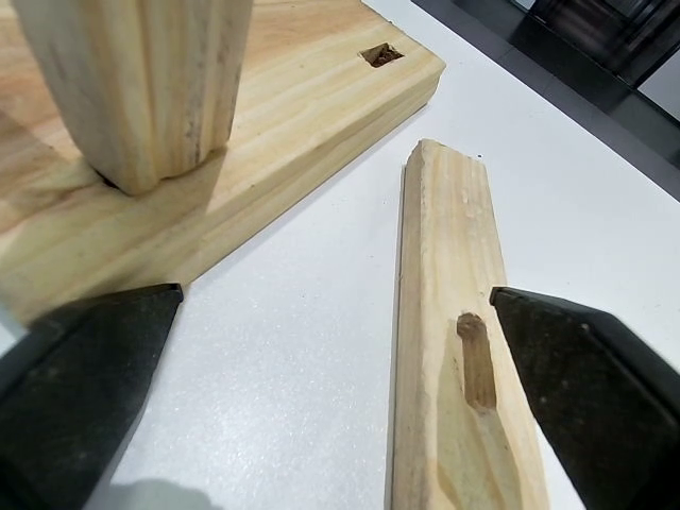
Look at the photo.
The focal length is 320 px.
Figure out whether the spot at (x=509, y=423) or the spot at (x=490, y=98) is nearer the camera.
the spot at (x=509, y=423)
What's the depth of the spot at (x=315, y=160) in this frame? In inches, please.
about 5.0 in
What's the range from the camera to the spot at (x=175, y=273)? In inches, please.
about 3.8 in
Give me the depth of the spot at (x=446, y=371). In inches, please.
about 3.8 in
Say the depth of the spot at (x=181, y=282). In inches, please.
about 4.0 in
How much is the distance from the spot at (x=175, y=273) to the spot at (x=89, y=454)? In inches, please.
about 2.0 in
